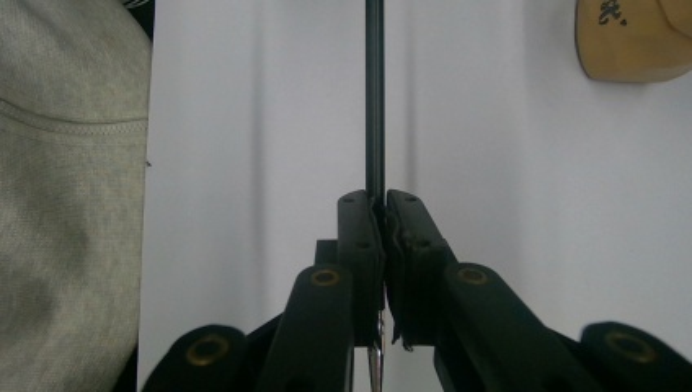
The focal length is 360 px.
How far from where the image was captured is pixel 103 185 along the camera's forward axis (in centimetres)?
23.1

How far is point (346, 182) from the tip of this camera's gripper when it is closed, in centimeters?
10.3

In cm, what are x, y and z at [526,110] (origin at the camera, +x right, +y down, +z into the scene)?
(11.4, -5.4, 22.3)

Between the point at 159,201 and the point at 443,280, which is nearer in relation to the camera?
the point at 443,280

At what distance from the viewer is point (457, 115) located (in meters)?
0.220

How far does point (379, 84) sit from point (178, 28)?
181 millimetres

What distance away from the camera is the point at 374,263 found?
75 millimetres

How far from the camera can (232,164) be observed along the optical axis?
21.0cm

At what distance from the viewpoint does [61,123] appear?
0.738 ft

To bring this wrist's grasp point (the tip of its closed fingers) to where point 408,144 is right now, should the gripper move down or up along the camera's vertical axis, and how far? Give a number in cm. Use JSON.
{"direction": "up", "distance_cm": 3.8}

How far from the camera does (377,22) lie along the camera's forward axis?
0.284 ft

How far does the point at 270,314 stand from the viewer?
8.15 inches

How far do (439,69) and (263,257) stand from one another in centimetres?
15.7

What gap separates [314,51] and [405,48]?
57mm

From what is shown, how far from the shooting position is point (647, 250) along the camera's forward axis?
22.4cm

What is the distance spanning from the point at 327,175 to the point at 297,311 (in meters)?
0.155

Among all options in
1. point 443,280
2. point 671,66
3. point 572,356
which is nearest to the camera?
point 572,356

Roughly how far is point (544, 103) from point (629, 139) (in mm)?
61

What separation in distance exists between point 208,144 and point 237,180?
0.028 meters

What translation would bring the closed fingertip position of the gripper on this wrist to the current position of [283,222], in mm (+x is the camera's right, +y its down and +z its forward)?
(-46, 9, 98)

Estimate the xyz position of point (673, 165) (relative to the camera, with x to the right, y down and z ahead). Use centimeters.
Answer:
(21.2, -1.9, 22.8)

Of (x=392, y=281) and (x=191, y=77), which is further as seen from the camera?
(x=191, y=77)

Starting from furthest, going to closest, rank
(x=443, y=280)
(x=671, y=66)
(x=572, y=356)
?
(x=671, y=66)
(x=443, y=280)
(x=572, y=356)

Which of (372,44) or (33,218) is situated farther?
(33,218)

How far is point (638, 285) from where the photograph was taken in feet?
0.731

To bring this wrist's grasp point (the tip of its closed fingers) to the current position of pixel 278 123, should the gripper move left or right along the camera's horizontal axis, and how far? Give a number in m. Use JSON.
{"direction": "left", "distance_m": 0.049}

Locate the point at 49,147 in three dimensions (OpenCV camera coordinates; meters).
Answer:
(-0.182, -0.030, 0.216)
